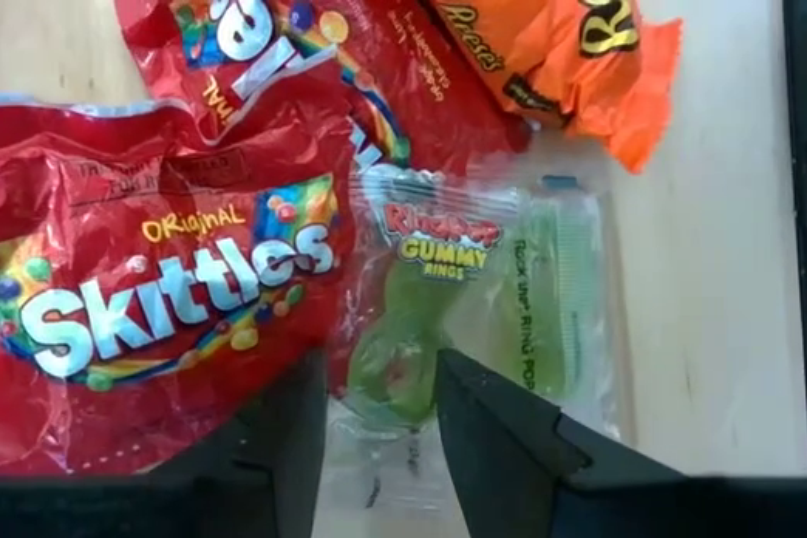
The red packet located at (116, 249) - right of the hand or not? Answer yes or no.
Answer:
No
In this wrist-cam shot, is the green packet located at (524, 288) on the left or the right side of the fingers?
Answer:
Right
